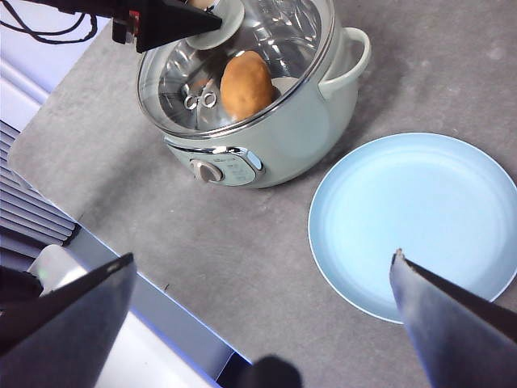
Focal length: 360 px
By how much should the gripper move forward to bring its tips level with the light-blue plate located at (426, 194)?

24.4 centimeters

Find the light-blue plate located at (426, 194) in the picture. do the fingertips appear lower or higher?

Lower

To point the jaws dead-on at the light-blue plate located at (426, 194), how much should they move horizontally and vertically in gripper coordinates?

Right 17.1 centimeters, down 6.9 centimeters

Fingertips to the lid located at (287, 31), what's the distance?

38.7 centimeters

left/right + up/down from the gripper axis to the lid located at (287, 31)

Right 2.9 centimeters, up 9.4 centimeters

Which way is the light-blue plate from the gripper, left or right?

Right

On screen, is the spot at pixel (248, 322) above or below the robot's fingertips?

Below

